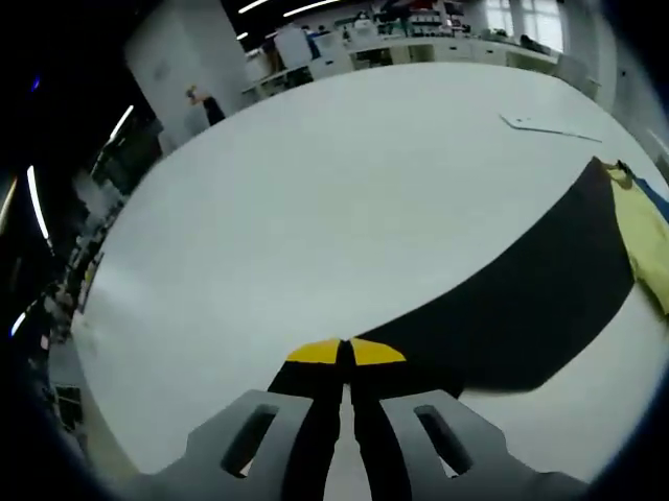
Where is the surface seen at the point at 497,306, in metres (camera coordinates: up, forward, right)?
(-0.043, 0.123, 0.106)

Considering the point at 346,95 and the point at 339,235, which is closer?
the point at 339,235

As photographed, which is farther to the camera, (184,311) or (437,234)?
(184,311)

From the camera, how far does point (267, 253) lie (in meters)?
0.22

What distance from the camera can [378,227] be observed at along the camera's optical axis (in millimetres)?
200

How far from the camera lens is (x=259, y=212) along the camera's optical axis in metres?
0.27

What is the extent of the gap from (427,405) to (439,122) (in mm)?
354

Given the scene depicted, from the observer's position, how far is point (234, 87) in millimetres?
1816

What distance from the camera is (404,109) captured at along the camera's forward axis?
1.110ft

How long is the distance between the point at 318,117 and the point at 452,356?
0.46 m

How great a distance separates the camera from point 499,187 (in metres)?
0.19

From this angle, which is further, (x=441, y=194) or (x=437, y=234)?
(x=441, y=194)

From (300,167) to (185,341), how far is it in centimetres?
27.2

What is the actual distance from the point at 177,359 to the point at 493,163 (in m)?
0.43

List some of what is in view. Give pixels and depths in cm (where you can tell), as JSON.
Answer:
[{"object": "dark sleeve", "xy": [523, 303], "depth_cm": 11.6}, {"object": "thin pale strip", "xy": [549, 128]}, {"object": "white table", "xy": [314, 198], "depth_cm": 24.8}]

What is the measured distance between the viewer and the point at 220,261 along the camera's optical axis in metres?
0.23

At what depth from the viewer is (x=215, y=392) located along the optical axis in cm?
14.2

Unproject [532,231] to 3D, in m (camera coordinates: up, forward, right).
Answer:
(0.012, 0.148, 0.172)
